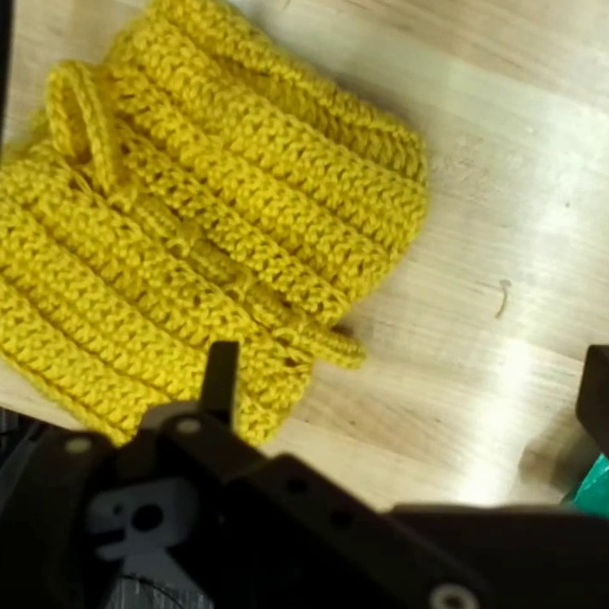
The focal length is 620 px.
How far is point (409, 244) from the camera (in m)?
0.281
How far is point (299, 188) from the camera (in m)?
0.254
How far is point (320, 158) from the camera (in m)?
0.245
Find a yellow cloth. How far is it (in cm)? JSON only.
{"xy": [211, 191], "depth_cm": 26.2}
